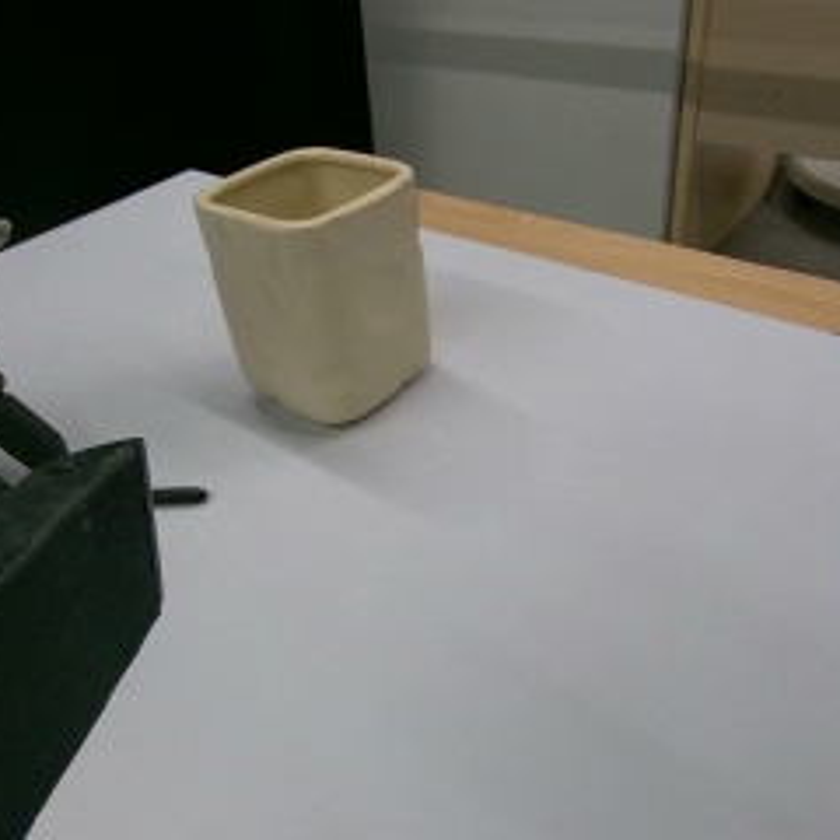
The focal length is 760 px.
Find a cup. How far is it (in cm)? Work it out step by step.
Location: (337, 358)
Edges: (293, 153), (364, 413)
Apparent span = sqrt((364 - 293)^2 + (413 - 153)^2) = 270 px
Actual span ≈ 13.3 cm
Depth = focal length * actual span / apparent span = 760 * 13.3 / 270 = 37.4 cm
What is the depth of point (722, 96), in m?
1.39
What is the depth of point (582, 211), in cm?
161.5
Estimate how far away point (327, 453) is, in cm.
35.9
